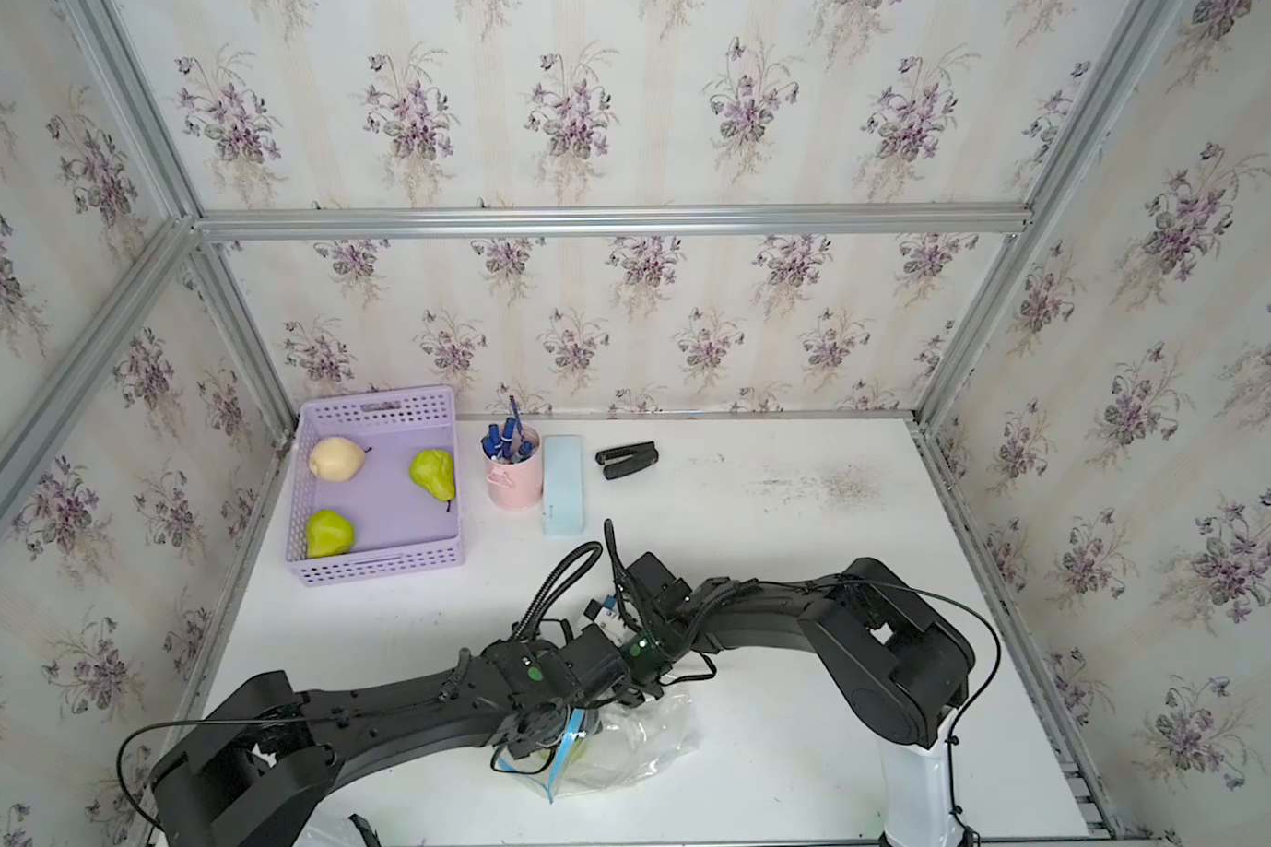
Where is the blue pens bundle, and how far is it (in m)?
(510, 442), 1.074 m
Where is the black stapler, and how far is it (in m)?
(628, 458), 1.134 m
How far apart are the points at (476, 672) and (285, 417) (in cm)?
83.5
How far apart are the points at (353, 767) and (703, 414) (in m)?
0.949
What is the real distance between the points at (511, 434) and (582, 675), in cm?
50.6
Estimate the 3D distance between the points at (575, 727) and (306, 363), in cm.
81.5
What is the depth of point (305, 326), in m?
1.120
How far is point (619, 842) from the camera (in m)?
0.792
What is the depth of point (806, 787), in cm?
83.3
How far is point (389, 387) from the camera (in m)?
1.215
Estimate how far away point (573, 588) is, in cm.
77.8
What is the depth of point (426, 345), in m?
1.155
